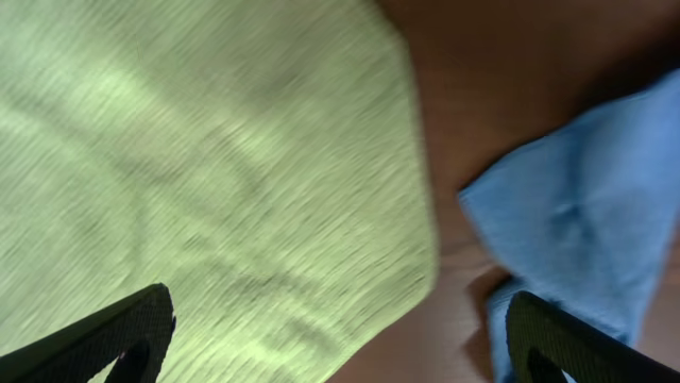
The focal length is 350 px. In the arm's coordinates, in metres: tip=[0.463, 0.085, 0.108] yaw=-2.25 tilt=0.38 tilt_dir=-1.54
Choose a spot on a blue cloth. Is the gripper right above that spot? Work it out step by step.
Blue cloth: at (570, 206)
Spot straight below the gripper: (280, 213)
Error right in the image ≈ 0.206 m
Error up in the image ≈ -0.006 m, after correcting for the viewing angle (in raw pixels, the point is above the landing spot)
Image right, in the arm's axes = (cos(yaw), sin(yaw)) = (cos(-2.25), sin(-2.25)) = (-0.628, -0.778)
Image up, in the arm's axes = (-sin(yaw), cos(yaw)) = (0.778, -0.628)
Move = error right × image right + error up × image up = 0.206 × (-0.628, -0.778) + (-0.006) × (0.778, -0.628) = (-0.134, -0.157) m
Target = tip + move = (0.463, 0.085) + (-0.134, -0.157) = (0.329, -0.072) m
Length of the move = √((-0.134)² + (-0.157)²) = 0.206 m
Lined up (within 0.02 m)? 0.206 ≥ 0.02, so no
